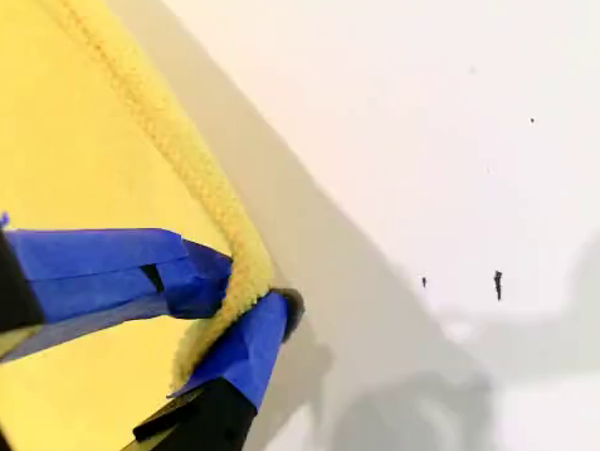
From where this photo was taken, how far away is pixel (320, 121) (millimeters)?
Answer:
That's 176 mm.
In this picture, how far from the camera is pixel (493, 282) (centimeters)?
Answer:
Its depth is about 16.3 cm.
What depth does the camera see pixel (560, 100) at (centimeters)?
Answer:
Approximately 14.6 cm.
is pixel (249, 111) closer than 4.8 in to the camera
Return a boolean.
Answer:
False
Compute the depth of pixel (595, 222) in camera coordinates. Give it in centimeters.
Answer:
Estimated at 14.8 cm.
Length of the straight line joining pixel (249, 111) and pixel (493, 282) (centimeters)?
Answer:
9.3 cm or so.
